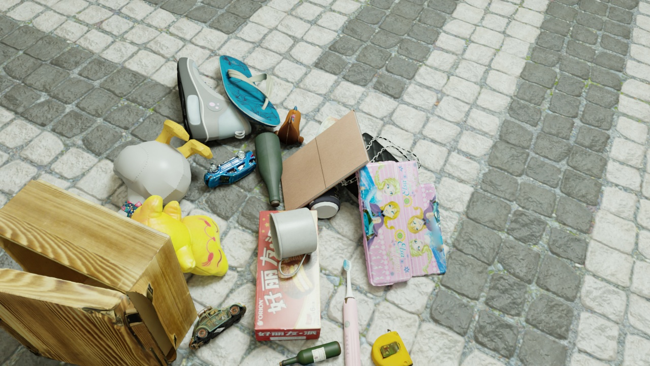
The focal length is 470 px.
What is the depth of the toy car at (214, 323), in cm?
80.0
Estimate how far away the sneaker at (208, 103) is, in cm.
109.1
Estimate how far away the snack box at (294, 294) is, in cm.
85.3
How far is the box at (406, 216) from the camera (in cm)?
88.8
